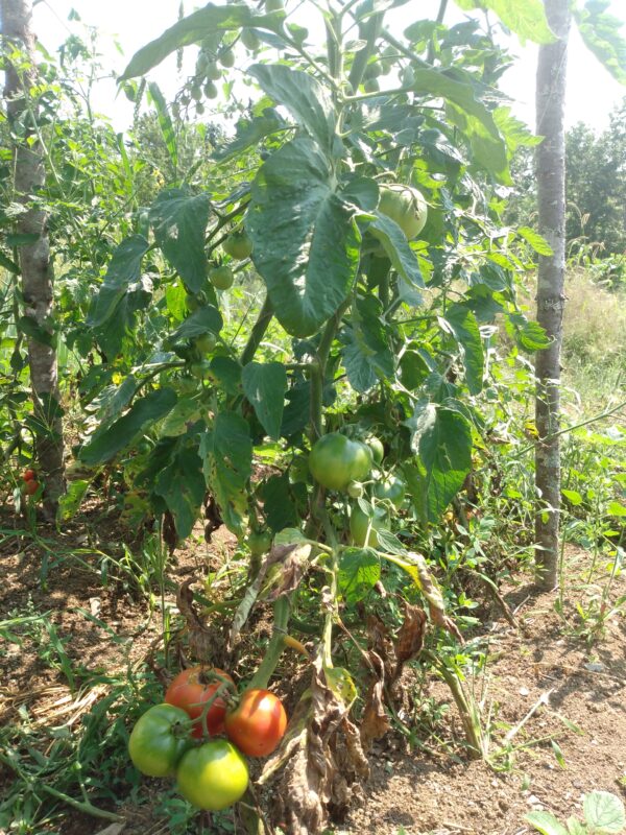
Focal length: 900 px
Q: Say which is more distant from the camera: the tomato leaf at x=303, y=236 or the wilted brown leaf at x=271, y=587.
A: It's the wilted brown leaf.
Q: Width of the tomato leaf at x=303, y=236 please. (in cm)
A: My estimate is 9.1 centimeters.
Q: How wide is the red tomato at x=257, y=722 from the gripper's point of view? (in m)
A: Roughly 0.069 meters.
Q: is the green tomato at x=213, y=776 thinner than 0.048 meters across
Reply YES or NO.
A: NO.
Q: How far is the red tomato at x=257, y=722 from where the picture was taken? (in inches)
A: 35.8 inches from the camera.
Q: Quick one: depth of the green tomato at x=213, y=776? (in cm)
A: 87.0 centimeters.
